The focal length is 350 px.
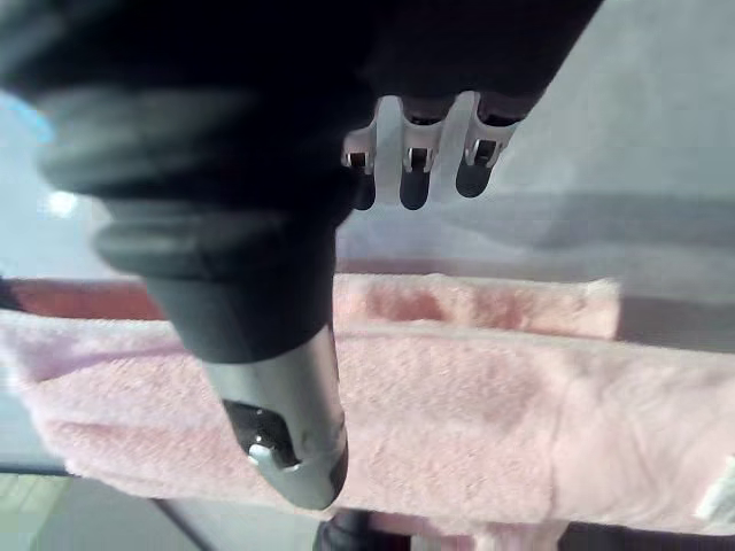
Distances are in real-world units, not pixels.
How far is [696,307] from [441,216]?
0.18 m

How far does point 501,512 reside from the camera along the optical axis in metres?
0.20

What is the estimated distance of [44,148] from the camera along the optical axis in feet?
0.14

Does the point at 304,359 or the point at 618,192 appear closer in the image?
the point at 304,359

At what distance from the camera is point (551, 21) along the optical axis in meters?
0.06

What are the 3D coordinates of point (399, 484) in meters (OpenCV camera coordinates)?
(0.024, 0.115, 0.202)

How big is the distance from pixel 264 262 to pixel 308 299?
0.038 ft

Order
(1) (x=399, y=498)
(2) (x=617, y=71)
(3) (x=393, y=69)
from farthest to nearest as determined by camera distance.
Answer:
(1) (x=399, y=498) → (2) (x=617, y=71) → (3) (x=393, y=69)

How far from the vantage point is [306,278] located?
5.8cm

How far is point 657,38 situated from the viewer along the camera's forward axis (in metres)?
0.14

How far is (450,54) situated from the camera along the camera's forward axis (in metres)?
0.06

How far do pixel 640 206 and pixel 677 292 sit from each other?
6.9 centimetres

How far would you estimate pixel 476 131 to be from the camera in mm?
131

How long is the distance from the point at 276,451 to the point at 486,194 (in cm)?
15.2

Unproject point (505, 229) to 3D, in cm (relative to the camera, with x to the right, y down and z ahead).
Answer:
(7.8, -3.1, 18.2)

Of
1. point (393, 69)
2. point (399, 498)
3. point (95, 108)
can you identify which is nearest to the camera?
point (95, 108)

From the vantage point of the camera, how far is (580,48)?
13.7cm

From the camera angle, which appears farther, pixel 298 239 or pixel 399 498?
pixel 399 498

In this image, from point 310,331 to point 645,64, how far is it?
7.09 inches

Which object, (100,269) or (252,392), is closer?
(252,392)

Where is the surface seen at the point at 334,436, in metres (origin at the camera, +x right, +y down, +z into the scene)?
(-0.005, 0.035, 0.082)

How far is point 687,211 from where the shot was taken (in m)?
0.18

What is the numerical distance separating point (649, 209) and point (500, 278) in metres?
0.09
